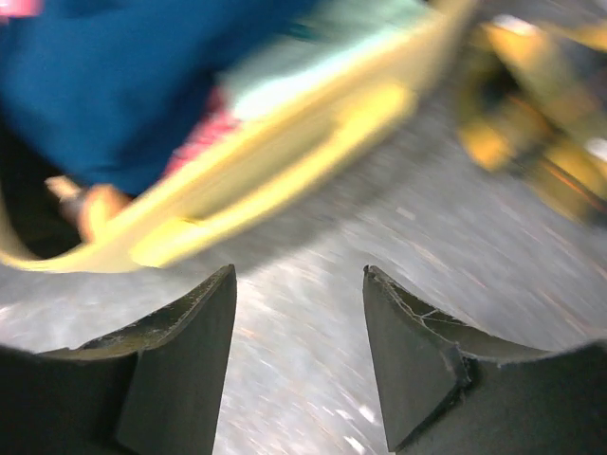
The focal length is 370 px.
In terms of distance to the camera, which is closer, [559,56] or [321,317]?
[559,56]

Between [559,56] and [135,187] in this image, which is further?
[135,187]

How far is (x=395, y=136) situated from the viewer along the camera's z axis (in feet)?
1.05

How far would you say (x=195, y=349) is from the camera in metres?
0.09

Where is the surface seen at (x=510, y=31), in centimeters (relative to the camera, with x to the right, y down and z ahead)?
(12.9, -12.3, 22.9)

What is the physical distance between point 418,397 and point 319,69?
19.5 centimetres

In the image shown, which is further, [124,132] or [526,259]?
[526,259]

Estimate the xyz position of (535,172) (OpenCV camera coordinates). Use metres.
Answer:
(0.178, -0.043, 0.282)

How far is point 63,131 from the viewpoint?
21.4 cm

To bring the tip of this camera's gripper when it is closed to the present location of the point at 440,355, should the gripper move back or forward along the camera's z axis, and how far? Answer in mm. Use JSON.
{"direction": "back", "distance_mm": 83}

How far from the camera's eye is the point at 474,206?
0.29m

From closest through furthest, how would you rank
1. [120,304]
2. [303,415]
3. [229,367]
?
[303,415]
[229,367]
[120,304]

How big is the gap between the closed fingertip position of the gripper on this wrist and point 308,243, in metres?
0.17

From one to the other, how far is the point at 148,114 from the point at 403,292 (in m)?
0.18

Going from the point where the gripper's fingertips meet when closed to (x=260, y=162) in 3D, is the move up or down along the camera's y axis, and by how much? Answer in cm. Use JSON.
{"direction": "up", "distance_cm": 6.1}

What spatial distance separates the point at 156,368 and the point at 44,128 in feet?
1.03

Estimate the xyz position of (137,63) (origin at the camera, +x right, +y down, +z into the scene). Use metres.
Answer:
(-0.090, -0.090, 0.199)

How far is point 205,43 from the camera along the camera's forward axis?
19.8cm

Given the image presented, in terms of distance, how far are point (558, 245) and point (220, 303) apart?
264 millimetres

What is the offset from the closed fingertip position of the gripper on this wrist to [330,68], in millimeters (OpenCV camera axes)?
(18, -112, 69)

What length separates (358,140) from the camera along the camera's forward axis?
0.25m

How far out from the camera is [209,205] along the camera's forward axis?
25.8 centimetres

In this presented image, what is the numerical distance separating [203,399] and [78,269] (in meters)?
0.20

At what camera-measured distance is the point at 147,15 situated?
0.626ft

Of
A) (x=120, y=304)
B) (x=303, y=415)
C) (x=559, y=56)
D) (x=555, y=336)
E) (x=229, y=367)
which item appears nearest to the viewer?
(x=559, y=56)

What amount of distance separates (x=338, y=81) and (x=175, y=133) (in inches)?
4.74

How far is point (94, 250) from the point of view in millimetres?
235
